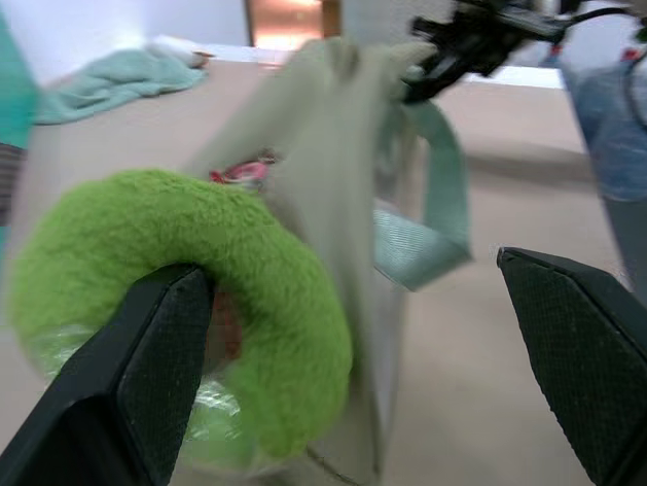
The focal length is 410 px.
In this image, the depth of the surface at x=212, y=273 is roughly 9.0 cm.
Measured from the camera, the closer of the surface at x=592, y=238 and the surface at x=265, y=320 is the surface at x=265, y=320.
The camera sees the surface at x=251, y=293 at a depth of 8.8 cm.
The distance of the surface at x=592, y=238 from the surface at x=251, y=293 is about 34.7 cm.
In this image, the depth of the surface at x=25, y=164 is roughly 44.2 cm.
Relative to the camera, the surface at x=322, y=271 sits at a depth of 9.5 cm.
By my estimate, the surface at x=590, y=338 is 6.7 cm from the camera.
The surface at x=25, y=164 and the surface at x=322, y=271 sit about 48.8 cm from each other.
